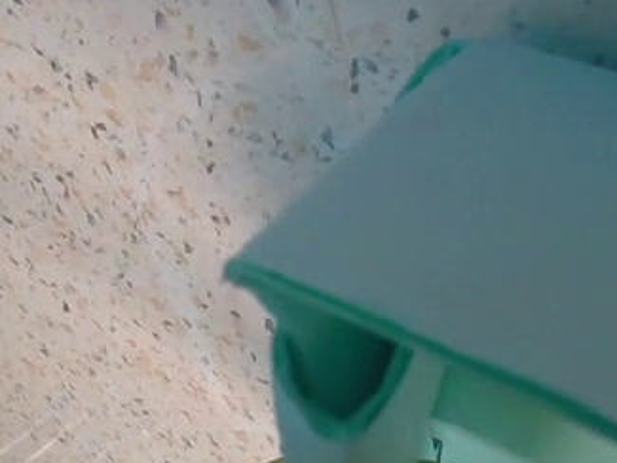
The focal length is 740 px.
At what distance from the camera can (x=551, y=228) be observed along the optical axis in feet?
0.166

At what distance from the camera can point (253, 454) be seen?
0.167m

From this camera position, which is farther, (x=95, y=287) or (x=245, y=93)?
(x=95, y=287)

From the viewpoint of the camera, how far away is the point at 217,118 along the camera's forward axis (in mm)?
112

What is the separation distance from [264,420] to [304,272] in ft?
0.361

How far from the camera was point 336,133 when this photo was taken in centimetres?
9.7

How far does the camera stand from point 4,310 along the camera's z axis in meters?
0.225

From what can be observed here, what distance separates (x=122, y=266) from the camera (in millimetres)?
159

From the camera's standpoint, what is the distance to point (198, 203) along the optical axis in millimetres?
127

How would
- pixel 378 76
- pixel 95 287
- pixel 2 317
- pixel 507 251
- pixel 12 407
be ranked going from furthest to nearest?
1. pixel 12 407
2. pixel 2 317
3. pixel 95 287
4. pixel 378 76
5. pixel 507 251

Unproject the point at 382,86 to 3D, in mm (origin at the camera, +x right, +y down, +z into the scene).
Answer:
(9, -17, 88)

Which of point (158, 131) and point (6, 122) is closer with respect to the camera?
point (158, 131)

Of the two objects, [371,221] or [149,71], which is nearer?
[371,221]

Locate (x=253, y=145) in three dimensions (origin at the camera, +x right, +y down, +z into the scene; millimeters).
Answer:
(-8, -13, 109)

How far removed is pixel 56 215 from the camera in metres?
0.166

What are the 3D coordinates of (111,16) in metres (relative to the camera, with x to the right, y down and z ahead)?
(-0.030, -0.033, 0.115)

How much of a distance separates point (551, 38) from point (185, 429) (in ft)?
0.466

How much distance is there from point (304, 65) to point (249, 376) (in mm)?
74

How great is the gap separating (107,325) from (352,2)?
12.1 cm

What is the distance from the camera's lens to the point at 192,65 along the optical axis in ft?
0.357

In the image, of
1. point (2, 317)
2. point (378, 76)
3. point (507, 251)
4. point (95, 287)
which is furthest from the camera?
point (2, 317)

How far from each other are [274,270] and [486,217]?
0.015m

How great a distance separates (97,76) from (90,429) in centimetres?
14.3
